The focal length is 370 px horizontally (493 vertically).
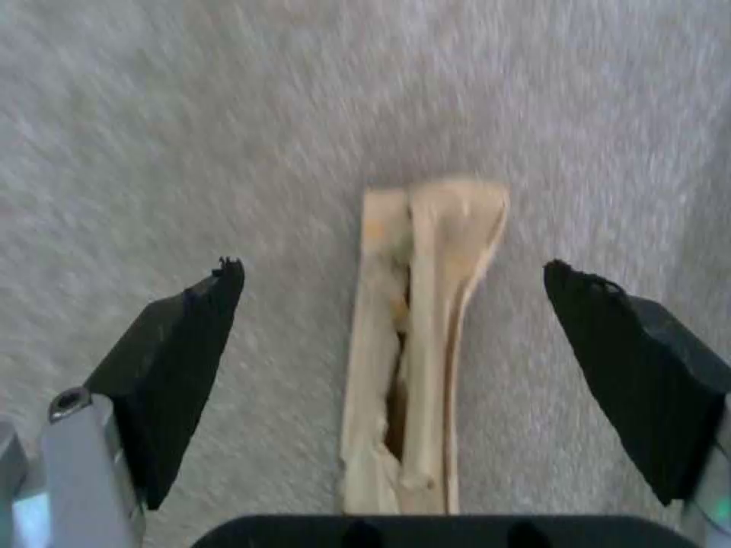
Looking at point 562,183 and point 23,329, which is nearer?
point 23,329

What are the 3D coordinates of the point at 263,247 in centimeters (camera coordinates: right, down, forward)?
(-5.7, -1.2, 20.6)

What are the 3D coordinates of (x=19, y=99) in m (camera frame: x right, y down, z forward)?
(-0.174, -0.066, 0.185)

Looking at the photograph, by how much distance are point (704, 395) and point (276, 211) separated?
0.184 metres

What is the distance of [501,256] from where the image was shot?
23.5 centimetres

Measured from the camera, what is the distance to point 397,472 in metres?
0.177

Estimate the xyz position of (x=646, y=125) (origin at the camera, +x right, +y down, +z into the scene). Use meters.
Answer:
(0.197, -0.080, 0.262)

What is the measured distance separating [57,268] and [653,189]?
368 mm

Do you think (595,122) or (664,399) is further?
(595,122)

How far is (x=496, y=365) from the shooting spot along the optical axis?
23.1 centimetres

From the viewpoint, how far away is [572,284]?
11.2cm

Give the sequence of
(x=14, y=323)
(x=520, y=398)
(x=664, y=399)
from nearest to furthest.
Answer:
(x=664, y=399)
(x=14, y=323)
(x=520, y=398)

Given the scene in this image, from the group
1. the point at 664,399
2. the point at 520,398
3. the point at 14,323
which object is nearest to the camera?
the point at 664,399

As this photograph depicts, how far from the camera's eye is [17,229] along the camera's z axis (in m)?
0.183

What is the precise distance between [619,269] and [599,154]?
60 mm

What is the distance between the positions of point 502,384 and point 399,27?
0.178m

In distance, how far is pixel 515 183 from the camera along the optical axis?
239 mm

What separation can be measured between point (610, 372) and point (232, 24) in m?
0.217

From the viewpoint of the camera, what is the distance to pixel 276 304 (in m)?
0.206

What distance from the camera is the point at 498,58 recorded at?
240mm

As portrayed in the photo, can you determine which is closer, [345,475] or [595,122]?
[345,475]

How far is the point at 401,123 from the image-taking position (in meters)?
0.225

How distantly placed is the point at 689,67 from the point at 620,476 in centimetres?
22.6
